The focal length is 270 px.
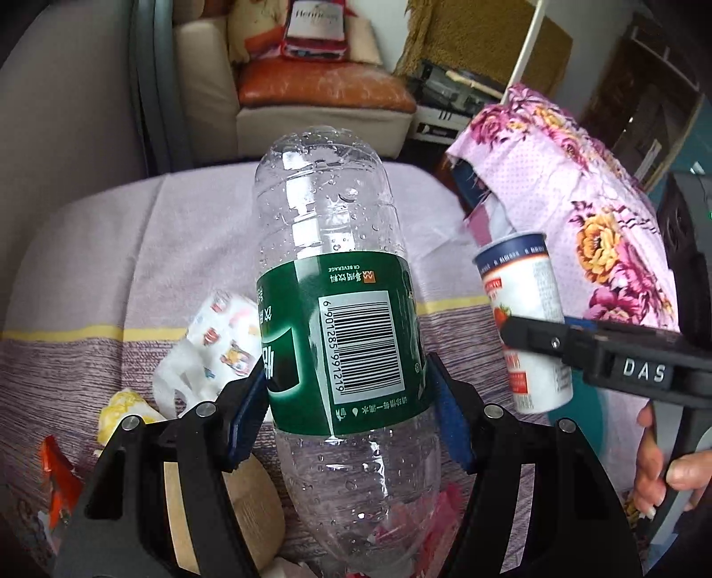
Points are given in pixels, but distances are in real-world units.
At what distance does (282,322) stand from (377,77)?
1.121 m

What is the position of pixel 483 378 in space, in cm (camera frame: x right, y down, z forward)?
(11.3, 7.4, 20.1)

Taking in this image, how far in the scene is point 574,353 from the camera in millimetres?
96

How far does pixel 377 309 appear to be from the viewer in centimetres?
9.1

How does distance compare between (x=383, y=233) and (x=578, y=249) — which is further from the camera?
(x=578, y=249)

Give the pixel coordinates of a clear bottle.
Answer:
[338, 285]

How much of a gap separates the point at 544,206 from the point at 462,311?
373 mm

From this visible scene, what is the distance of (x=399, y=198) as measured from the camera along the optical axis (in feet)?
0.963

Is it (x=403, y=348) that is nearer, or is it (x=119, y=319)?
(x=403, y=348)

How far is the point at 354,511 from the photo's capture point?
0.246ft

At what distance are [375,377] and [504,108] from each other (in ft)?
2.478

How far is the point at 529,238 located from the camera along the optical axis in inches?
5.38

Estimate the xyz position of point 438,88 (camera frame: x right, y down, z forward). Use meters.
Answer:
(0.515, -1.148, 1.185)

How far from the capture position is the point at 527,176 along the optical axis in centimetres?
43.4

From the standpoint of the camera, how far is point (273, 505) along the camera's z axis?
10.4 centimetres

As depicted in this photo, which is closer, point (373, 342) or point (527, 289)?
point (373, 342)

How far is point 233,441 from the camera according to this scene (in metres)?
0.067

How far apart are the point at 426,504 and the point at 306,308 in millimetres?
92
